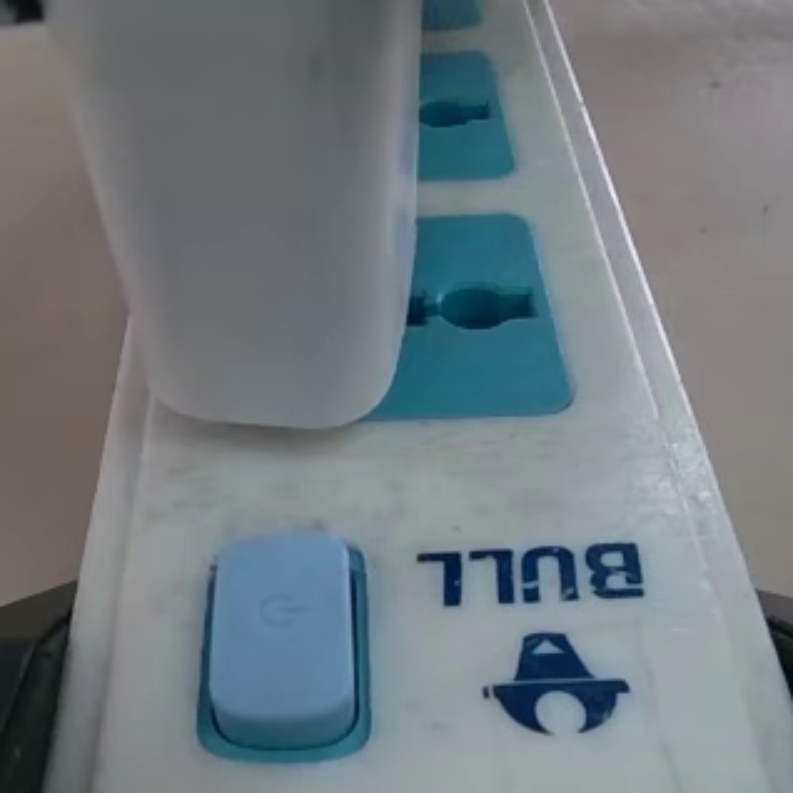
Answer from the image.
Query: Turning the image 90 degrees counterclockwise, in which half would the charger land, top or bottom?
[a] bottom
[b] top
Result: a
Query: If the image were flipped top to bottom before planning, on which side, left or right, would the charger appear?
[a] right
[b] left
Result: b
